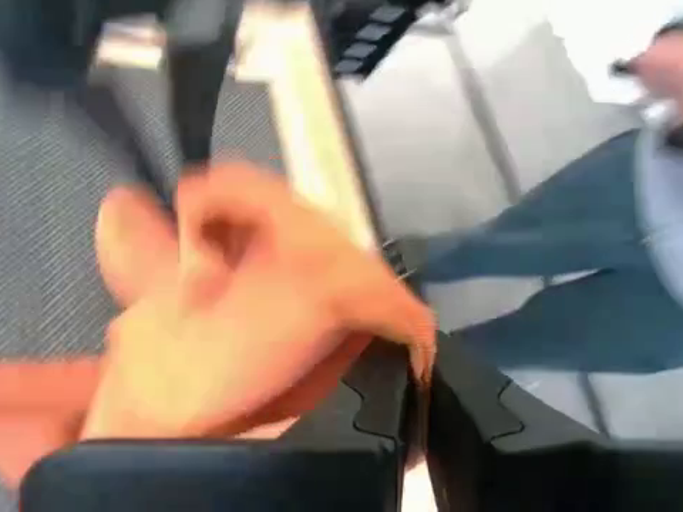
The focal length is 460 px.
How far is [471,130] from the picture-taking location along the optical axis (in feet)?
6.72

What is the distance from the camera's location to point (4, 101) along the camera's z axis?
0.39 metres

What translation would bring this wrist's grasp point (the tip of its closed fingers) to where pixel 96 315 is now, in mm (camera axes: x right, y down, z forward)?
(-208, 26, 261)

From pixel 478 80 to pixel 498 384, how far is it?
239.0 centimetres

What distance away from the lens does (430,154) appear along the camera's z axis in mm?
1864

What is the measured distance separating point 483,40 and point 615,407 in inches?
72.70

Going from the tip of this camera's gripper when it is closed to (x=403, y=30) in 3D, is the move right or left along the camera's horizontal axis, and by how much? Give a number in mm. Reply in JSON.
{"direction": "right", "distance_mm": 90}

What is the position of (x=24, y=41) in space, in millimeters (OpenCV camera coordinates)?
(-102, -69, 152)

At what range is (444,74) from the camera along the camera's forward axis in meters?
2.08

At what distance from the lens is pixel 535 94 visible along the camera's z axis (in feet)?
7.91

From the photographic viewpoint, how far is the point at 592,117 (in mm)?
2647

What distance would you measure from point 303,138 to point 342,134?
0.186 ft

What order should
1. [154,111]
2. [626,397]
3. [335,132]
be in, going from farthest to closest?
[626,397] > [335,132] > [154,111]

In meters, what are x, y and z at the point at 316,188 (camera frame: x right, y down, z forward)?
(-0.027, -0.075, 0.516)

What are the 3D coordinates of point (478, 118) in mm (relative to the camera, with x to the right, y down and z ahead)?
(635, -633, 2099)

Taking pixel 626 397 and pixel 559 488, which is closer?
pixel 559 488

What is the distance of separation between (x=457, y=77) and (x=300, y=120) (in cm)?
182.2

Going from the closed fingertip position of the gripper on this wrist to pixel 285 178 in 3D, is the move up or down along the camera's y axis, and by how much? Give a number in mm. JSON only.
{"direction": "up", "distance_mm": 103}

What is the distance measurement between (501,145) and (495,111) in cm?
19.2

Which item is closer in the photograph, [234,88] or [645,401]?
[234,88]

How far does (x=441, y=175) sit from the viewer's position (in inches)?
73.05

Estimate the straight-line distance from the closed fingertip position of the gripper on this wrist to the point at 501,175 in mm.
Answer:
2097

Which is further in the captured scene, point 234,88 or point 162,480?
point 234,88

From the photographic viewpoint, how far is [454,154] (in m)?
1.94

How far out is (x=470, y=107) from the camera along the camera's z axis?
209.6 centimetres

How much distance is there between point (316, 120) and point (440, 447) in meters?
0.51

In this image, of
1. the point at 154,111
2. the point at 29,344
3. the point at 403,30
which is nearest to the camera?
the point at 29,344
